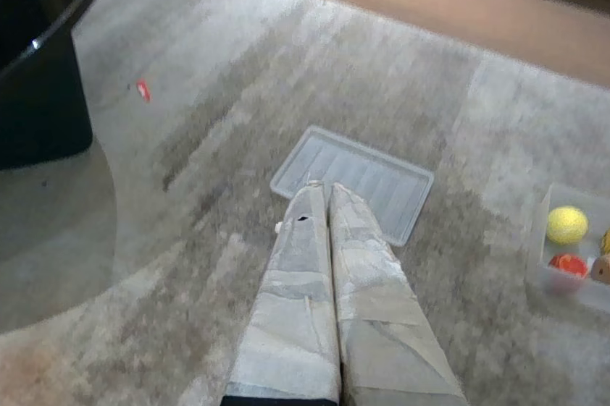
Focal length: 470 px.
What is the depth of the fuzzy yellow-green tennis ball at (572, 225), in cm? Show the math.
Physical size ≈ 6.4 cm
Edges: (548, 225), (587, 225)
Size in pixels = 587 − 548 = 39 px
Distance from the camera = focal length × physical size ÷ size in pixels = 470 × 6.4 ÷ 39 = 77.1 cm
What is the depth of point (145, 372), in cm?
70.6
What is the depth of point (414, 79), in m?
1.064
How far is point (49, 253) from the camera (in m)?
0.811
